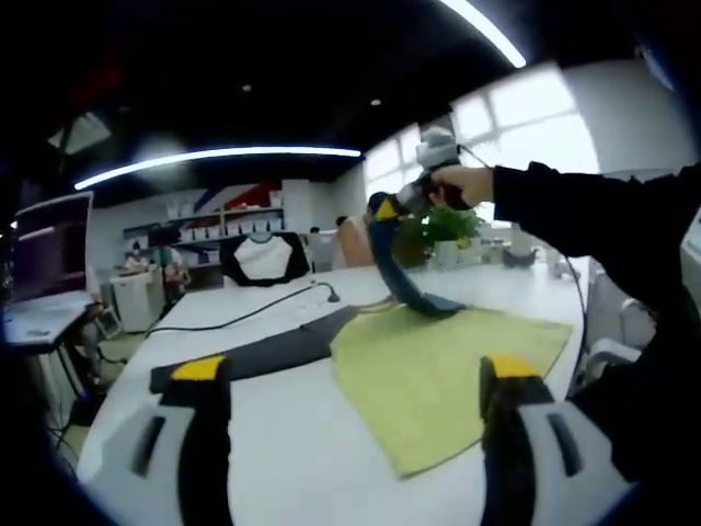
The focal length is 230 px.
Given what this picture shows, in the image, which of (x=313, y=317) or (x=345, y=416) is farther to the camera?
(x=313, y=317)

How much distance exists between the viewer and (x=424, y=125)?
289.4 centimetres

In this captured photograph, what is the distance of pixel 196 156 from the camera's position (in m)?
2.729

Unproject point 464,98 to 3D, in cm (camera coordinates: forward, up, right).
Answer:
(220.8, 212.4, 141.9)

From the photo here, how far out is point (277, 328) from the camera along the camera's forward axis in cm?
46.4

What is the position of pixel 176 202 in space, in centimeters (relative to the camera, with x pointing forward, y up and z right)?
(388.2, 130.1, -409.4)

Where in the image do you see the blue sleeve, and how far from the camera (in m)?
[392,263], 0.411 m

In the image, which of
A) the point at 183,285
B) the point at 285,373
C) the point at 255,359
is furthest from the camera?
the point at 183,285

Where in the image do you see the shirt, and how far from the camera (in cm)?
(438, 367), 26.5 cm

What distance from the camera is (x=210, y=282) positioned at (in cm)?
422.1

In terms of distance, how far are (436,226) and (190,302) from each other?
1.113 metres

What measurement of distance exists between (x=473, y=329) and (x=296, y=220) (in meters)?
5.197

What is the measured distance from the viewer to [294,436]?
0.164m

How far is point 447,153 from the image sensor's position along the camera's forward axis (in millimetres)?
318

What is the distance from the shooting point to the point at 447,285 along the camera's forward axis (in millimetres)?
698

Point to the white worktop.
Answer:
(285, 460)

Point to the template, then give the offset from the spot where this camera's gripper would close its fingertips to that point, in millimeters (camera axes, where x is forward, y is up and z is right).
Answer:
(246,356), offset (204, -113, -183)

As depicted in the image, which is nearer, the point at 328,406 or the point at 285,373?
the point at 328,406

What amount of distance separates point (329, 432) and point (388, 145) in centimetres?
431.6

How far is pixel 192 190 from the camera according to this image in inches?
162.59

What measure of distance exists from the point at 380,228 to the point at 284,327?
29.1cm
